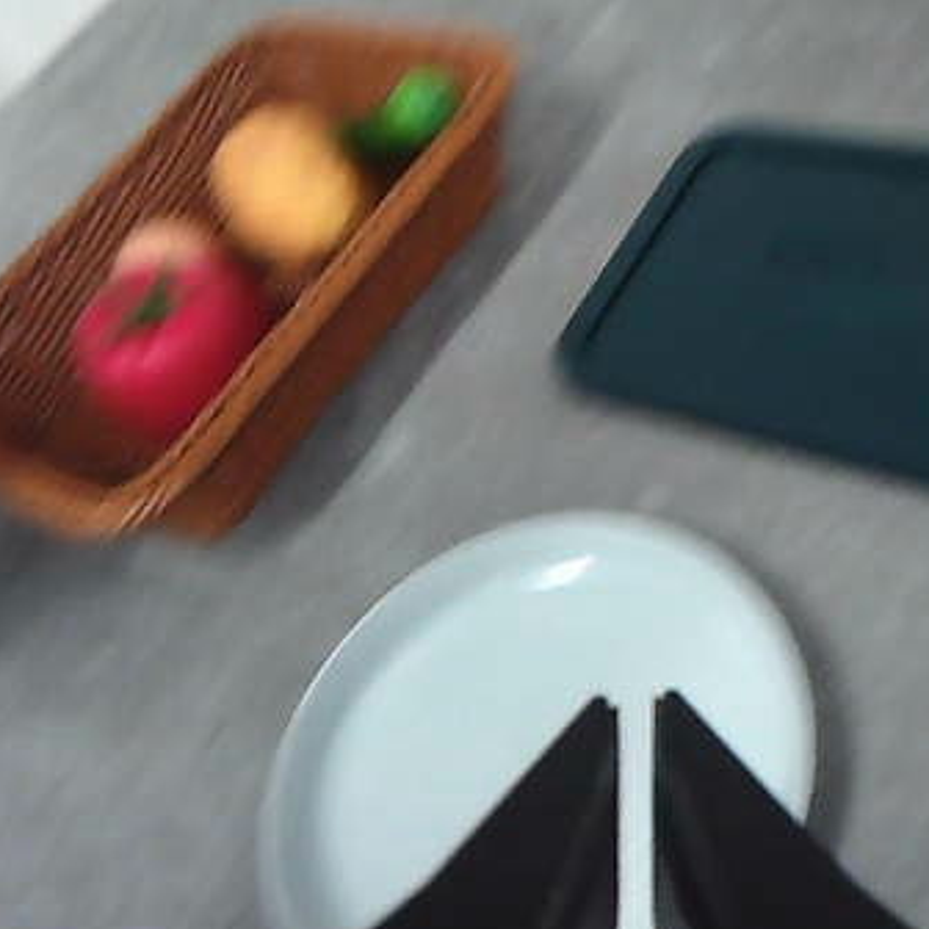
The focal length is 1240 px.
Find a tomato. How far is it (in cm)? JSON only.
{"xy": [170, 330], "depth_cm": 52.6}
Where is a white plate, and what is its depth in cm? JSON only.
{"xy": [548, 612], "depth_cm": 45.0}
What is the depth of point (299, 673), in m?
0.475
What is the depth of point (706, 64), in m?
0.619
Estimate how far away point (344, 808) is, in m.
0.427
